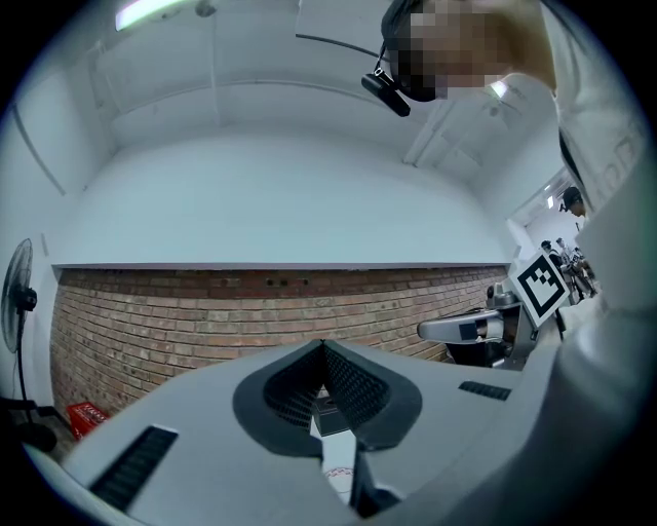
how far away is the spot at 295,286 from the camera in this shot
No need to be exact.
84 centimetres from the camera.

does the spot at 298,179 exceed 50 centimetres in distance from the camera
Yes

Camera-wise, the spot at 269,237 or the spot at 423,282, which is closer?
The spot at 269,237, I think.

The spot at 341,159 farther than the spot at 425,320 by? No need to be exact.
32 centimetres, approximately.

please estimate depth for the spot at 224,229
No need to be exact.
Maybe 72 centimetres.

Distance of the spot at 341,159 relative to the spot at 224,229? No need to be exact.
117 centimetres or so.

